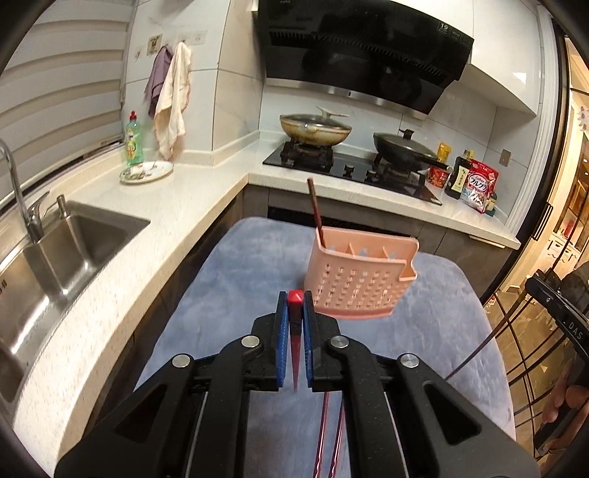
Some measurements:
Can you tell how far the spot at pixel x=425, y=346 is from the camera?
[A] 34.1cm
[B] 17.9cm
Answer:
A
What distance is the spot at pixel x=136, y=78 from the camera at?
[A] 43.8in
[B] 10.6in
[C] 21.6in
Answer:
C
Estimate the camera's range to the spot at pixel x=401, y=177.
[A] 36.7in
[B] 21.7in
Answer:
A
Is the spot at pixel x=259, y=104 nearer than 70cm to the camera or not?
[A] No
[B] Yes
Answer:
A
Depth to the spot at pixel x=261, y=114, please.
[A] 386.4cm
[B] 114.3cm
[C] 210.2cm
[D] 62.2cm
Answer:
B
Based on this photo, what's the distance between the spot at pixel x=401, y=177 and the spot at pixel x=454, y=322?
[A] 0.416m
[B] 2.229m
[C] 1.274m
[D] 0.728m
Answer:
D
